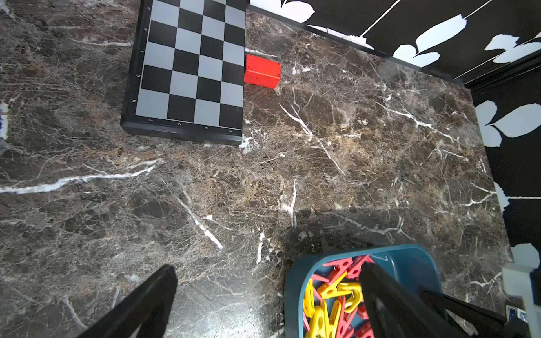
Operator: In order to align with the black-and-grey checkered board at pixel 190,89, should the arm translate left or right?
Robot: left
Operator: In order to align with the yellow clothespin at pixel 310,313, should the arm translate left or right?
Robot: right
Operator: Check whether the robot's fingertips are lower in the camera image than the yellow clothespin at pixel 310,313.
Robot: no
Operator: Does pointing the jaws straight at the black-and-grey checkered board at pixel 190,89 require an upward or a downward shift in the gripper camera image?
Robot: up
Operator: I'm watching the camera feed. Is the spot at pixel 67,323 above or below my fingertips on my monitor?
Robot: below
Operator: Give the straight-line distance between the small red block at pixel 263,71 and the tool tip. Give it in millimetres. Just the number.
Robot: 275
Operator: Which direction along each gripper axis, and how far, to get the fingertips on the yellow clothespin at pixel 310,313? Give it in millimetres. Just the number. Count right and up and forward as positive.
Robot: (63, -204, 84)
